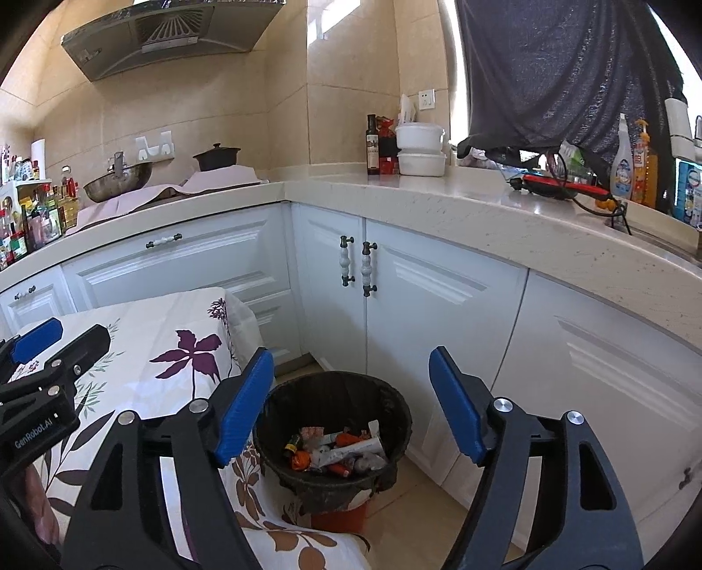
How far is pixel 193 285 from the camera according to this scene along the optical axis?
29.11 inches

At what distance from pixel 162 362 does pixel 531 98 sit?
115.8 cm

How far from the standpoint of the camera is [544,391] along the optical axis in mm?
282

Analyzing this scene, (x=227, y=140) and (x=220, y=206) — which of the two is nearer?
(x=220, y=206)

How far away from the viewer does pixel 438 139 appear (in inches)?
31.91

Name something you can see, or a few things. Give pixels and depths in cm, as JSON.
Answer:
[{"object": "beige counter", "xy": [483, 206], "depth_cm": 28.0}, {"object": "white tube", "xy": [338, 452], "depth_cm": 42.9}, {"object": "black bag", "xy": [338, 397], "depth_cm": 53.5}]

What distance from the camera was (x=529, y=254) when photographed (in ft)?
0.82

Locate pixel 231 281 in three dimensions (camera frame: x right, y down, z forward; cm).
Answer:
(-39.1, -0.4, 81.3)

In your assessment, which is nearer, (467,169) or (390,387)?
(390,387)

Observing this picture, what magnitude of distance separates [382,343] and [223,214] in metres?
0.58

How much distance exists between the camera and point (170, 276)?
0.69 metres

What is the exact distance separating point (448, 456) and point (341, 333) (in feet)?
1.47

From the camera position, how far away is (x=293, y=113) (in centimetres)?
89.4

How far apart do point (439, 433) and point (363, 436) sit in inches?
6.53

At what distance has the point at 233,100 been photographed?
1010 millimetres

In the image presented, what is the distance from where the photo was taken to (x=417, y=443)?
582 mm

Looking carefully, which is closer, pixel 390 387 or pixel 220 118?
pixel 390 387

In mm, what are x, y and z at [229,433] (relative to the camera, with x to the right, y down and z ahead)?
(-39, 48, 71)
